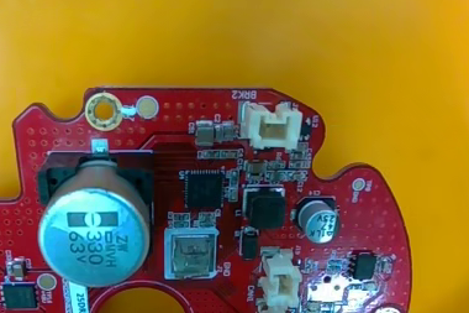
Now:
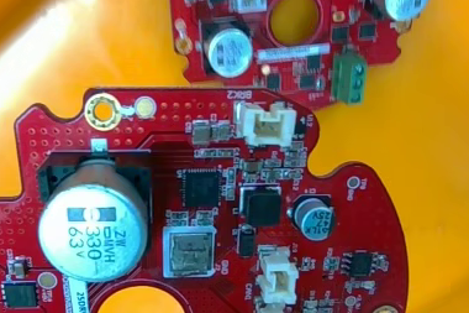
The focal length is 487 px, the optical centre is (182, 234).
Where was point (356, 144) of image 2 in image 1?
[198, 30]
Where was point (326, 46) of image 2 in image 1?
out of view
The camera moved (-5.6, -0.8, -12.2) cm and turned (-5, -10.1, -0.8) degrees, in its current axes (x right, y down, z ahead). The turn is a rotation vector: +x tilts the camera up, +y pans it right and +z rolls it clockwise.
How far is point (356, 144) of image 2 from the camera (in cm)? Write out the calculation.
In image 1: (198, 30)
Lens distortion: small
Without the rotation = (198, 30) rotated by (5, 10.1, 0.8) degrees = (291, -27)
Disparity in y = -27 - 144 = -171 px
Pixels from centre = -27 - 234 = -261 px
Depth = (focal length · move down - pixels from centre · move ahead) / disparity = (487 · (-0.8) - (-261) · (-12.2)) / (-171) = (-389.6 - 3184.2) / (-171) = -3573.8 / (-171) = 20.9 cm
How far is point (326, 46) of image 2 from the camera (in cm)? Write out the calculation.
In image 1: out of view, so can't triangulate
Depth by eye ≈ 18.5 cm
